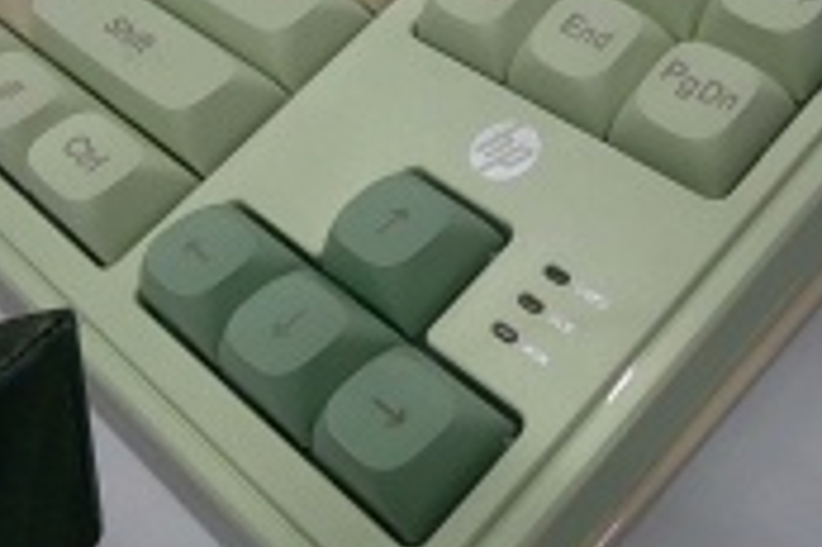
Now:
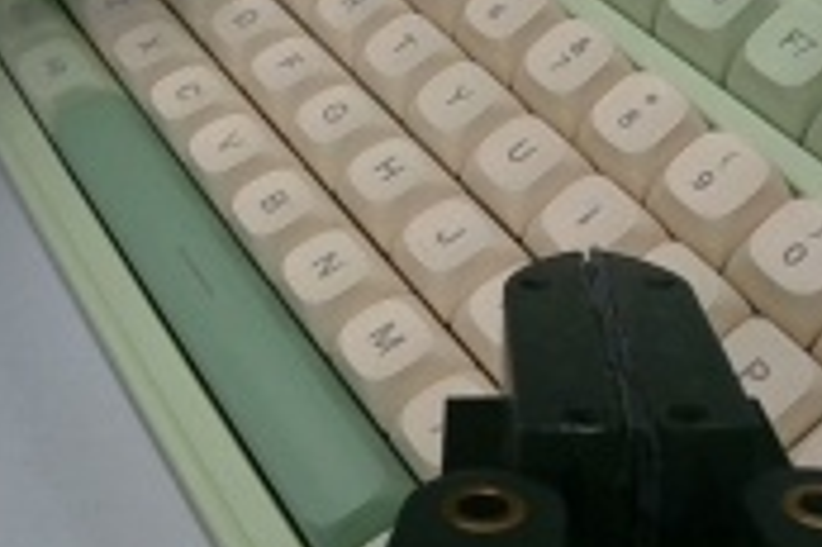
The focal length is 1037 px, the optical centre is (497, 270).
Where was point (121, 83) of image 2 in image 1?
out of view
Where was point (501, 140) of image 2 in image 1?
out of view
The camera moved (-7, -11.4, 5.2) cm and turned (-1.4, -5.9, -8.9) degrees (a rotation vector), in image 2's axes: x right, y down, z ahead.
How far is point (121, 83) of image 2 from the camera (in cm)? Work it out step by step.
Same point in image 1: out of view, so can't triangulate
Depth ~ 22.1 cm
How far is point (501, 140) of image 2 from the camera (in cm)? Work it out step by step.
Same point in image 1: out of view, so can't triangulate
Depth ~ 18.1 cm
